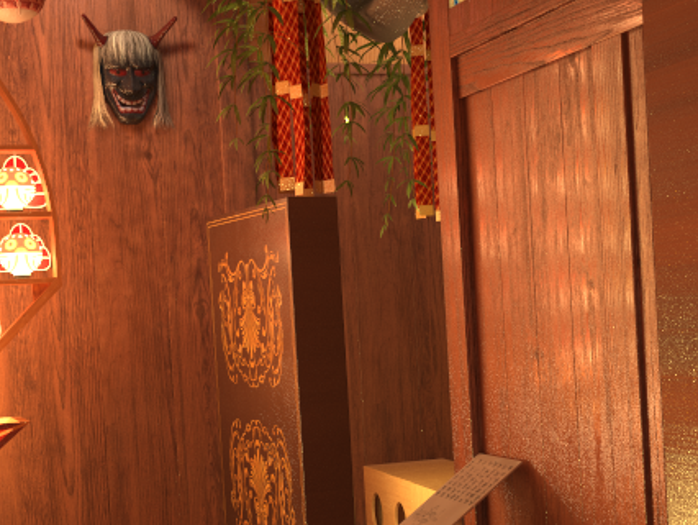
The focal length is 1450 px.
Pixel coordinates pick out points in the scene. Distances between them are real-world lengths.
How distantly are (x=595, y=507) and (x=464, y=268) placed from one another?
78 centimetres

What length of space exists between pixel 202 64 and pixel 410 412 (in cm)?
162

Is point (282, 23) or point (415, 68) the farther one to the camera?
point (415, 68)

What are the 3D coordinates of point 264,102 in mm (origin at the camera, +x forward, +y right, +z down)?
(4172, -233, -449)

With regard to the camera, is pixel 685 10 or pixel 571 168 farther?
pixel 571 168

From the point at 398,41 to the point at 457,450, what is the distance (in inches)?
112

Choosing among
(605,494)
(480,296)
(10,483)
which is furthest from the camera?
(10,483)

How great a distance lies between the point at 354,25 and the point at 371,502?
6.35 feet

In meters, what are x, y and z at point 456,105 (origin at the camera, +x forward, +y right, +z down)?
(3.48, 0.26, -0.37)

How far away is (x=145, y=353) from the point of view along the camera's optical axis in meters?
5.67

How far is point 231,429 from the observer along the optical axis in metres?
4.73

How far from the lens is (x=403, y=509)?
196 inches

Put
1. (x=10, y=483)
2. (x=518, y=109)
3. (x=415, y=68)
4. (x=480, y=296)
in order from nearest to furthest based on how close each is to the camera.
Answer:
(x=518, y=109) < (x=480, y=296) < (x=415, y=68) < (x=10, y=483)

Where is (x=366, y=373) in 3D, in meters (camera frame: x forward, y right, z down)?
(5.93, 0.07, 0.45)

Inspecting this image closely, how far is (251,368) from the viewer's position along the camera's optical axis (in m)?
4.51

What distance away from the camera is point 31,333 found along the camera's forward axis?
5.55m

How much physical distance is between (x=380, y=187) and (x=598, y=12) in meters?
3.23

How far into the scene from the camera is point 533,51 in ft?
10.1

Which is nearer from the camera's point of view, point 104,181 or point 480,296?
point 480,296

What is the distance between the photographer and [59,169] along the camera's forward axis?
18.4ft

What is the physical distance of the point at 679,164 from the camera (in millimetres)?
373

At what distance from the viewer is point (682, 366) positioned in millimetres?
375

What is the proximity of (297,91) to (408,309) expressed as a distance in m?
1.90
